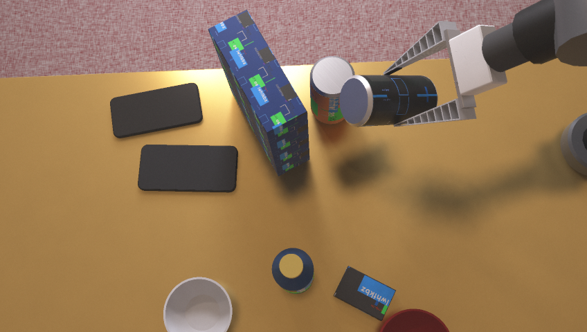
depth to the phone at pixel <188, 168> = 91 cm
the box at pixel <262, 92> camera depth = 71 cm
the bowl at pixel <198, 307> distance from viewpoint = 85 cm
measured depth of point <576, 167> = 87 cm
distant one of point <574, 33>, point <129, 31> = point <129, 31>
